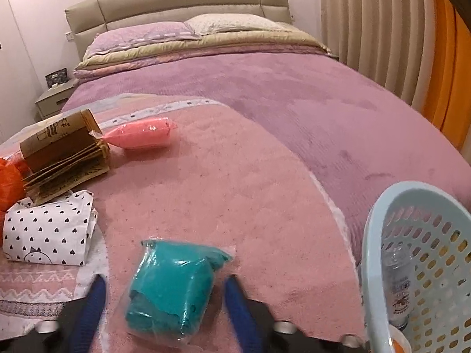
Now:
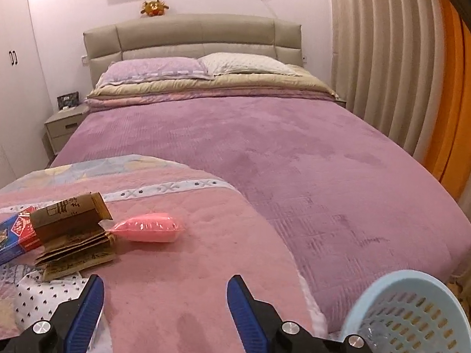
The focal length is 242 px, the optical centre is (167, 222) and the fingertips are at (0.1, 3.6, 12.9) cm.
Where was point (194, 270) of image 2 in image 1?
[193, 171]
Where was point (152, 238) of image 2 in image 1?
[146, 140]
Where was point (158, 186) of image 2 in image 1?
[150, 109]
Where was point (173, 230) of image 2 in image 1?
[167, 128]
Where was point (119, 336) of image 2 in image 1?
[115, 245]
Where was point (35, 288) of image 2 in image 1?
[26, 210]
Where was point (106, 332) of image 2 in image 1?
[101, 243]
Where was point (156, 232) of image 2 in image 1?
[149, 133]
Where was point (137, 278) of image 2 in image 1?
[133, 186]
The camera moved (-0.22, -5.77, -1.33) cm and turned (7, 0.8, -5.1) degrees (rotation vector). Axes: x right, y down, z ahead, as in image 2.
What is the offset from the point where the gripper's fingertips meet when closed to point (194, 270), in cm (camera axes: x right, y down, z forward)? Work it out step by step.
In image 1: (193, 171)
Lens distortion: small
With the camera's turn undone = (193, 171) rotated by (-7, -0.8, 5.1) degrees = (192, 204)
Disparity in y = 204 − 270 = -66 px
Pixels from centre = 204 − 222 = -18 px
Depth = (focal length × move down − pixels from centre × move ahead) ÷ disparity = (242 × (-5.77) − (-18) × (-1.33)) ÷ (-66) = (-1396.34 − 23.94) ÷ (-66) = -1420.28 ÷ (-66) = 21.5 cm
Right of the camera = (x − centre x) × depth ÷ focal length = (194 − 167) × 21.5 ÷ 242 = 2.4 cm
Down from the camera = (y − centre y) × depth ÷ focal length = (270 − 222) × 21.5 ÷ 242 = 4.3 cm
From the fingertips = (right, down, depth) − fingertips = (2.4, 4.3, 21.5) − (0.1, 3.6, 12.9) = (2.3, 0.7, 8.6) cm
Between the fingers? no
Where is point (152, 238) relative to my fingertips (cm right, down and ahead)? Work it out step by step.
In image 1: (146, 140)
Lens distortion: small
With the camera's turn undone = (146, 140) rotated by (-7, -0.8, 5.1) degrees = (149, 170)
Disparity in y = 170 − 238 = -68 px
Pixels from centre = 170 − 222 = -52 px
Depth = (focal length × move down − pixels from centre × move ahead) ÷ disparity = (242 × (-5.77) − (-52) × (-1.33)) ÷ (-68) = (-1396.34 − 69.16) ÷ (-68) = -1465.5 ÷ (-68) = 21.6 cm
Right of the camera = (x − centre x) × depth ÷ focal length = (152 − 167) × 21.6 ÷ 242 = -1.3 cm
Down from the camera = (y − centre y) × depth ÷ focal length = (238 − 222) × 21.6 ÷ 242 = 1.4 cm
From the fingertips = (right, down, depth) − fingertips = (-1.3, 1.4, 21.6) − (0.1, 3.6, 12.9) = (-1.4, -2.2, 8.7) cm
Between the fingers? no
